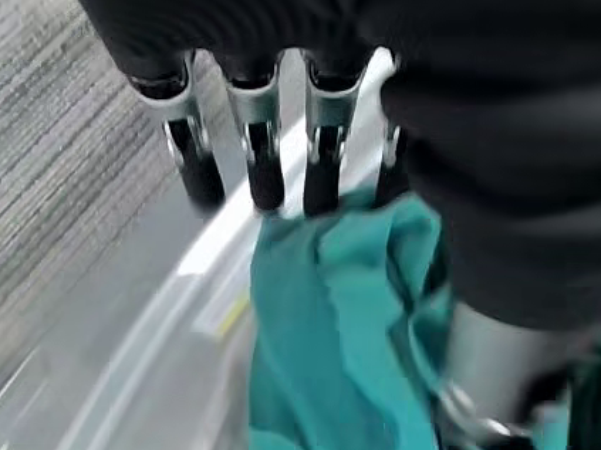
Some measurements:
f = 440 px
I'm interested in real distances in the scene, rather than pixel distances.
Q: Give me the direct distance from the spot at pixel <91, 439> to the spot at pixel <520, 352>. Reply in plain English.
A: The Euclidean distance from the spot at pixel <91, 439> to the spot at pixel <520, 352> measures 15.3 centimetres.
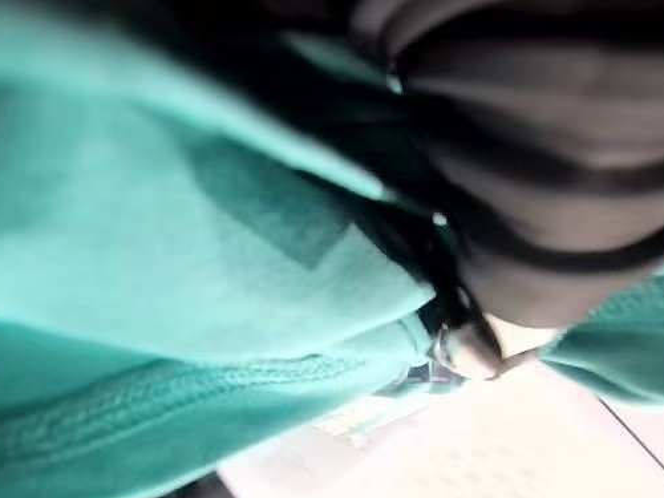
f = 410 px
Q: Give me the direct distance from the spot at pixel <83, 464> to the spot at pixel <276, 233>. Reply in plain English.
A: The Euclidean distance from the spot at pixel <83, 464> to the spot at pixel <276, 233> measures 6.0 centimetres.
